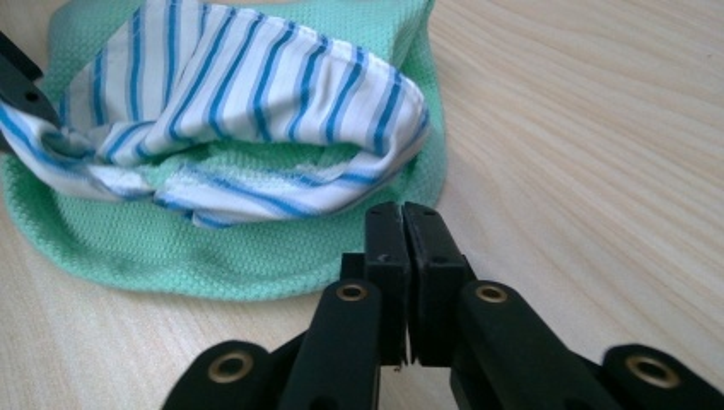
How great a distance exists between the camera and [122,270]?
0.426 feet

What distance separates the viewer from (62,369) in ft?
0.40

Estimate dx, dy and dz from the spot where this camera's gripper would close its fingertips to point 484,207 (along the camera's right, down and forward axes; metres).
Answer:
(0.037, -0.008, 0.027)

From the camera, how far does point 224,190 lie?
4.34 inches

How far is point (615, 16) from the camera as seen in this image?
0.18m

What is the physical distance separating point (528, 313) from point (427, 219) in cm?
3.4

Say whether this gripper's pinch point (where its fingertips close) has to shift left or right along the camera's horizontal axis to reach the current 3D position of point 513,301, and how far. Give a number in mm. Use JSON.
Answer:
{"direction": "right", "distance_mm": 18}

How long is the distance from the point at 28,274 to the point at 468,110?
18.6 cm

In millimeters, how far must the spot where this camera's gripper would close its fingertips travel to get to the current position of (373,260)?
38

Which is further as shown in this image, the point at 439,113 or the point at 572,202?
the point at 439,113

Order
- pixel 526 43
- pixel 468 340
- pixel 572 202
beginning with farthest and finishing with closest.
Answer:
pixel 526 43, pixel 572 202, pixel 468 340

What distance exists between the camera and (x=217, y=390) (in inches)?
2.03

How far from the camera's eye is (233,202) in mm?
108

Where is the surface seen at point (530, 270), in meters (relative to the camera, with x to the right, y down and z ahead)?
(0.058, 0.022, 0.127)

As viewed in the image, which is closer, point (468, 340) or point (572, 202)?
point (468, 340)

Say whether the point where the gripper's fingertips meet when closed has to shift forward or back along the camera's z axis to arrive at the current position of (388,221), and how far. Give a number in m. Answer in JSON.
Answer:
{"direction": "back", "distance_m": 0.021}

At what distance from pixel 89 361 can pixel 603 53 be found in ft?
0.80

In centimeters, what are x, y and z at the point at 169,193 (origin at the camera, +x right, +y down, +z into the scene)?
(-5.8, -0.4, 11.1)

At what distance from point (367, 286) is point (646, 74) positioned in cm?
17.5

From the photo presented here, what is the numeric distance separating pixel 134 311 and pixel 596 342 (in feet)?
0.50

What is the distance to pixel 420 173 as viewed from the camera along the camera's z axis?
130 mm

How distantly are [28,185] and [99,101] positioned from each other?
44 millimetres

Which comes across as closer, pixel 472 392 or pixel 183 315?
pixel 472 392

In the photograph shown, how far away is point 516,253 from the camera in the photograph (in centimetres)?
13.0

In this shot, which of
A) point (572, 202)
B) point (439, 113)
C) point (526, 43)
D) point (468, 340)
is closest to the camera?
point (468, 340)

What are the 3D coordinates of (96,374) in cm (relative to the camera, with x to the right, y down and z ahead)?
(-8.5, 5.5, 11.9)

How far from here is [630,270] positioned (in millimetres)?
124
